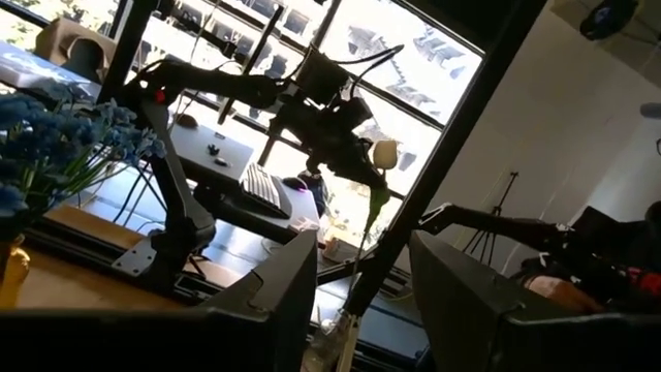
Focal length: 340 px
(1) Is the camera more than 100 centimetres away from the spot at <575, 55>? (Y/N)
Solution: Y
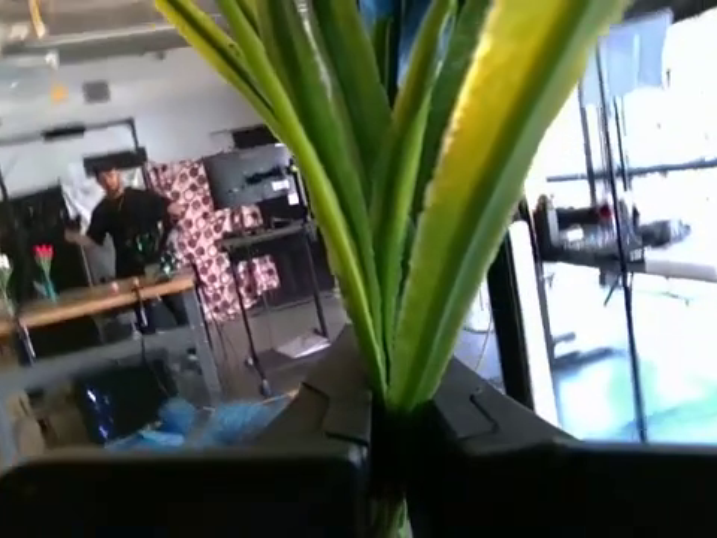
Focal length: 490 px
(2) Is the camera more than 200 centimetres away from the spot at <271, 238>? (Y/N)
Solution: Y
